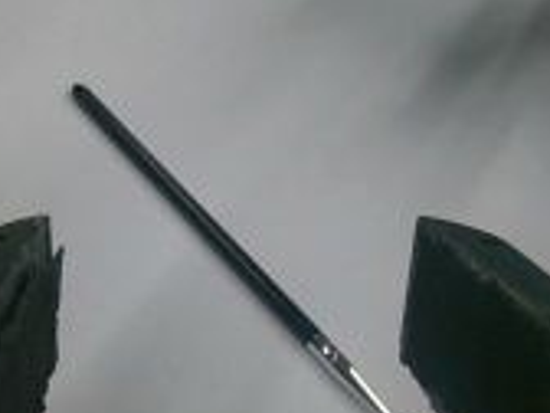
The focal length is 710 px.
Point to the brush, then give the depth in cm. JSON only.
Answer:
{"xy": [247, 273], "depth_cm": 21.4}

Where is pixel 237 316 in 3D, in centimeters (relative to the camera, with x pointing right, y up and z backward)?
(-1.2, -3.2, -20.9)

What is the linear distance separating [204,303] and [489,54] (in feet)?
0.613

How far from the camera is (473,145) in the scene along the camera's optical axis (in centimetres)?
28.6

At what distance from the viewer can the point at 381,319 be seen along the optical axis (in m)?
0.224

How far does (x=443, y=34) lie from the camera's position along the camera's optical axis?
323 millimetres

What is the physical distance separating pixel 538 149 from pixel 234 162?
12.8 centimetres

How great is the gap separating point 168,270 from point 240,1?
134 mm

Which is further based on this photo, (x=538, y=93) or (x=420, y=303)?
(x=538, y=93)

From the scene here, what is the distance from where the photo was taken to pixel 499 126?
297mm

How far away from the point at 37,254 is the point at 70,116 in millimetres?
151

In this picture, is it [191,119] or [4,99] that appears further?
[191,119]

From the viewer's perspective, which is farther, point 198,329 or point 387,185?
point 387,185

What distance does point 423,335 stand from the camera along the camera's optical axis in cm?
9.9

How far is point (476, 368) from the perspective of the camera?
8.8cm

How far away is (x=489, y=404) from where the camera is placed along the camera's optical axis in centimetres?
8.5

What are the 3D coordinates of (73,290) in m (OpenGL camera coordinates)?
(-0.057, -0.024, -0.196)

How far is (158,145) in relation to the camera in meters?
0.237
